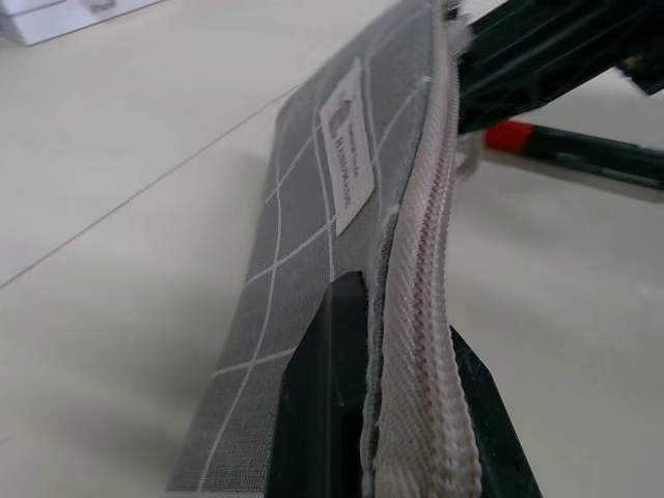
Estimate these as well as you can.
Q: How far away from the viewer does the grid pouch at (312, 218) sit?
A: 13.3 cm.
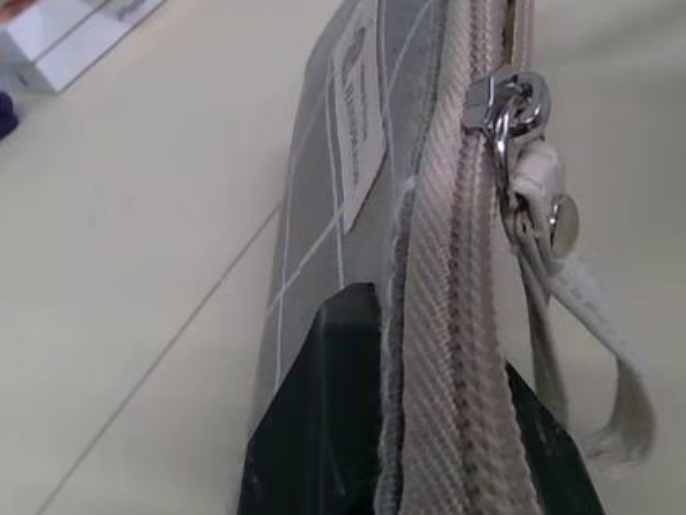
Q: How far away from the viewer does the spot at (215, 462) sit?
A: 17.2 cm.
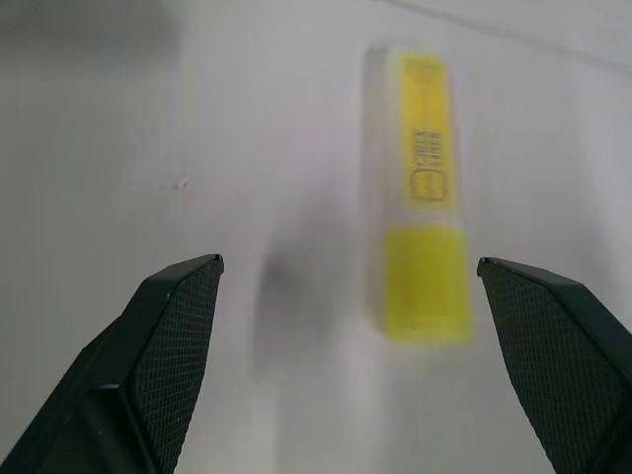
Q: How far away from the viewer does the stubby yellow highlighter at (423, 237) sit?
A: 14.0 cm.
